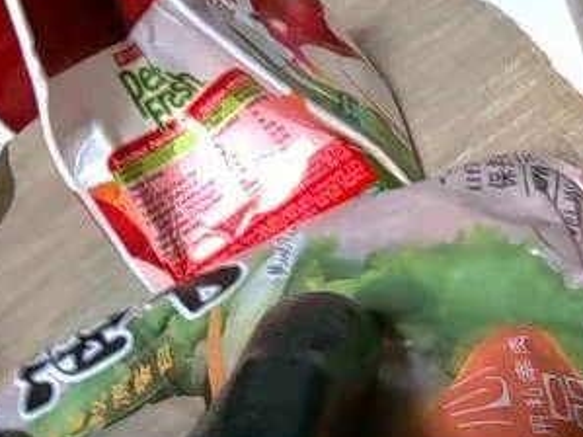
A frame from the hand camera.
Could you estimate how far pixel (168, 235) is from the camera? 17.1 centimetres
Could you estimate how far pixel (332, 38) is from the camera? 19.6 centimetres
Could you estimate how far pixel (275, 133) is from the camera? 17.2 centimetres
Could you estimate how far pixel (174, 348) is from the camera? 14.0 centimetres
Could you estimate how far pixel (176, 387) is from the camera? 13.4 centimetres
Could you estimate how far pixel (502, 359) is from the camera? 10.0 centimetres
